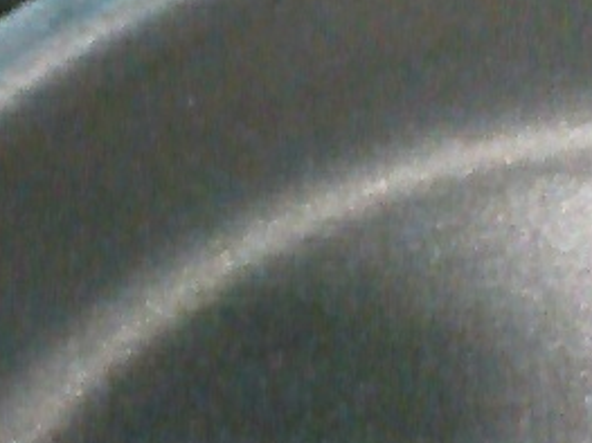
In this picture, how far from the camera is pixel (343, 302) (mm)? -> Pixel (343, 302) sits 150 mm from the camera.
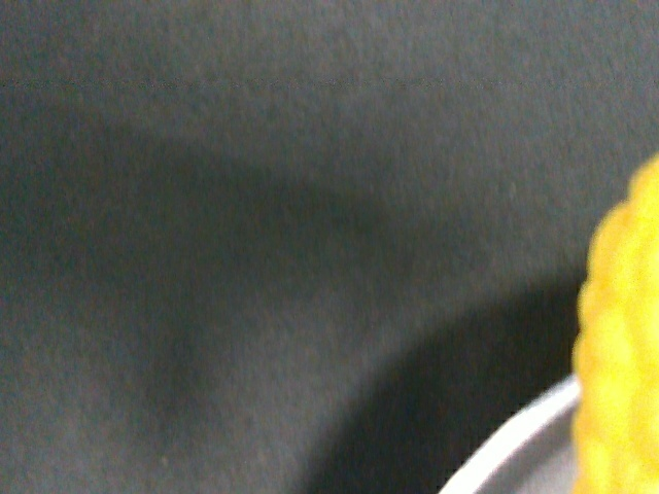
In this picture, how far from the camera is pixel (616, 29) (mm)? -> Pixel (616, 29) sits 170 mm from the camera.
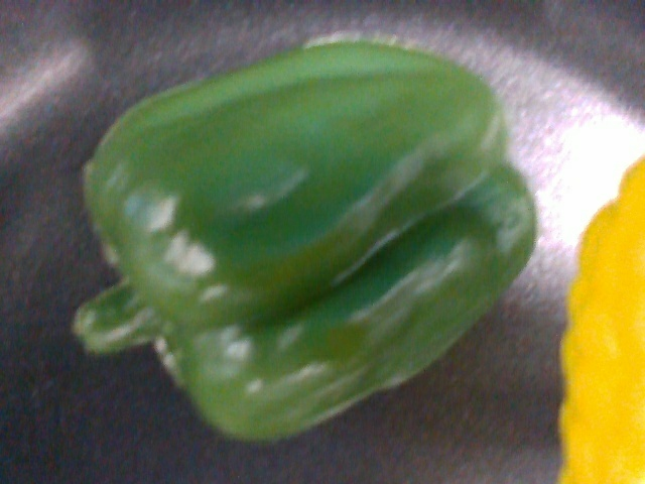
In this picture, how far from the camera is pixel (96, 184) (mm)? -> Pixel (96, 184) sits 76 mm from the camera.
